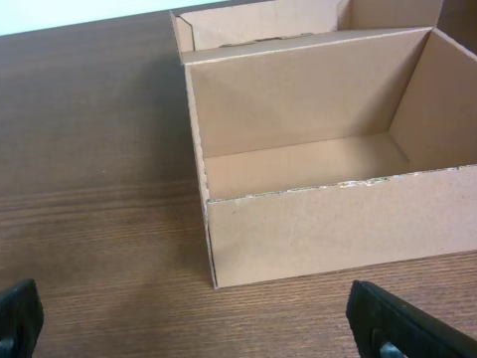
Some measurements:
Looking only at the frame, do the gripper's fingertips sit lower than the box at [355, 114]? Yes.
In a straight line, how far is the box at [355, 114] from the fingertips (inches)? 10.3 inches away.
